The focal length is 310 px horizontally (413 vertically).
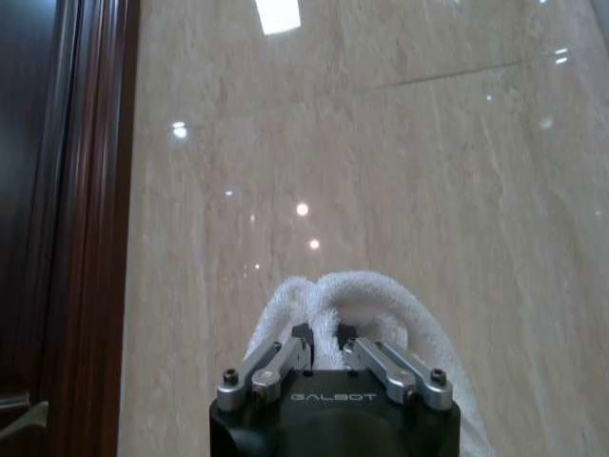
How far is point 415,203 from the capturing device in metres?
0.297

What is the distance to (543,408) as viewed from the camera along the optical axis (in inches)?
9.84

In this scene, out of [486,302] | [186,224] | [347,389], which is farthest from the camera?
[186,224]

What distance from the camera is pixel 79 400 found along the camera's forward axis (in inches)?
10.48

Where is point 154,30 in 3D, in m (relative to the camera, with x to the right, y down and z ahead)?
(-0.192, -0.187, 0.374)

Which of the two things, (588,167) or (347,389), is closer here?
(347,389)

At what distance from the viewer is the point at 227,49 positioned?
0.357m

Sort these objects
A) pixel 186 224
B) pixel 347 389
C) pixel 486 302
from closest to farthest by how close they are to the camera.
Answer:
pixel 347 389 → pixel 486 302 → pixel 186 224

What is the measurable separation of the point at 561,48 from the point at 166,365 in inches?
18.09

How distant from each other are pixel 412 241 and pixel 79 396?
0.317 m

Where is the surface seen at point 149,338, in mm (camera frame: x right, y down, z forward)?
(-154, 75, 293)

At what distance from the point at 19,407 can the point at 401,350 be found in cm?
49.2

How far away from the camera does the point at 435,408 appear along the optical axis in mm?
124

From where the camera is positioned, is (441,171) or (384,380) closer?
(384,380)

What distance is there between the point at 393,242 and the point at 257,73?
0.674 ft

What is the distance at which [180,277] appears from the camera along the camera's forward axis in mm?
303

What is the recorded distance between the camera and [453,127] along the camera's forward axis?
31.0 cm

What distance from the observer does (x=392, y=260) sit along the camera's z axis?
287 mm

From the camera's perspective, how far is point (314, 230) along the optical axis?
300 mm

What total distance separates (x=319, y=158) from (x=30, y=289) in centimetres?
42.9

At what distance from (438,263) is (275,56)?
242 mm

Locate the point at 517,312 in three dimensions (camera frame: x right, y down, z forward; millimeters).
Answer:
(180, 51, 267)

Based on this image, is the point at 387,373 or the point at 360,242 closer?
the point at 387,373
